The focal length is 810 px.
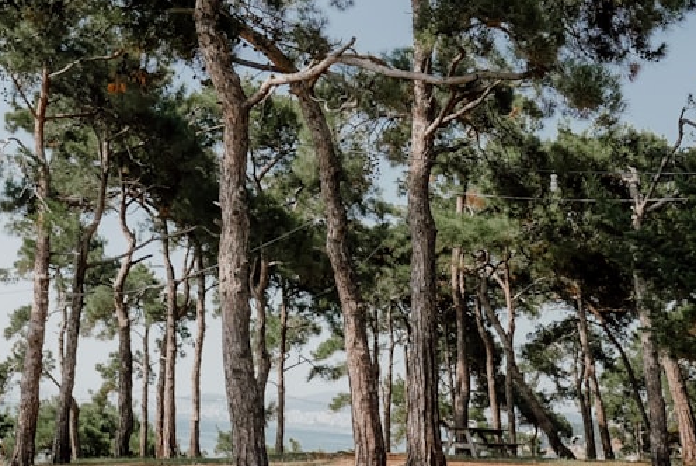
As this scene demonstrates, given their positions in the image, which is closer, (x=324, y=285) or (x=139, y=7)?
(x=139, y=7)

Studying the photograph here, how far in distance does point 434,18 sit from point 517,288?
61.4 feet

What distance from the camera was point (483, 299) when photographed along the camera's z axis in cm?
2347

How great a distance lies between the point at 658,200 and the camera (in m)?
14.9

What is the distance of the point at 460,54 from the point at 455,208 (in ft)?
37.4

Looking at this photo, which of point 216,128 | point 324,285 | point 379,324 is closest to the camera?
point 216,128

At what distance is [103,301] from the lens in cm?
2761

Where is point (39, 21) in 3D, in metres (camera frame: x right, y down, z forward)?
(-4.02, -2.75, 9.99)

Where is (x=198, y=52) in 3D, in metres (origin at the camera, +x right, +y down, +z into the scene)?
(-1.85, -2.23, 9.76)

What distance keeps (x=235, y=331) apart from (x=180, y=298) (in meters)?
20.7

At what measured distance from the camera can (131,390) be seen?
22724 millimetres

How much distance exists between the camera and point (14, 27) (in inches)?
452

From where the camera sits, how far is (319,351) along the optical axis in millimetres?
35164

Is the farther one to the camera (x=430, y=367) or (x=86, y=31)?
(x=86, y=31)

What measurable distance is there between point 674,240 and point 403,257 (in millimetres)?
13496

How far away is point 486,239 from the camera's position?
1814 centimetres

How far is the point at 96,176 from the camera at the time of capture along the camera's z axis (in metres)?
19.2

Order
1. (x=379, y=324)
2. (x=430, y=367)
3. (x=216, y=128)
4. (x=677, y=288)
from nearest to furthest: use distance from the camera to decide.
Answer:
(x=677, y=288), (x=430, y=367), (x=216, y=128), (x=379, y=324)

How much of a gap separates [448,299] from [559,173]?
40.5 feet

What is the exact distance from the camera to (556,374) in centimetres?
3720

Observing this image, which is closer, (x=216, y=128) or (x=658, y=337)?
(x=658, y=337)

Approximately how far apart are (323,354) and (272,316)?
3.60m

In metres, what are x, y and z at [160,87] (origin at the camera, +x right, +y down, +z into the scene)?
(-4.13, -3.20, 17.37)
